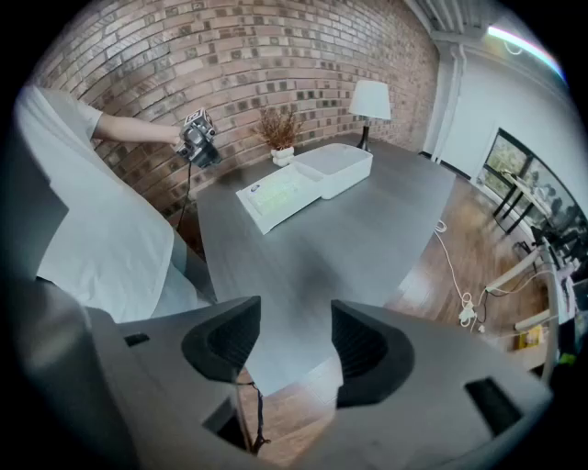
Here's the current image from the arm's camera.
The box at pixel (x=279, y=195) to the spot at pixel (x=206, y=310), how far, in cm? 31.0 cm
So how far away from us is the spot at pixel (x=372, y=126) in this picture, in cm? 97.9 cm
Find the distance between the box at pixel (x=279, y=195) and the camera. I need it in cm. 34.3 cm
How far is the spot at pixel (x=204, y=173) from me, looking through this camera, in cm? 58.9 cm
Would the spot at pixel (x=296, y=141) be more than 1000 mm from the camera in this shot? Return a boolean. False
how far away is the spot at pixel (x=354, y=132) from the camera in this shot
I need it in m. 0.929 m
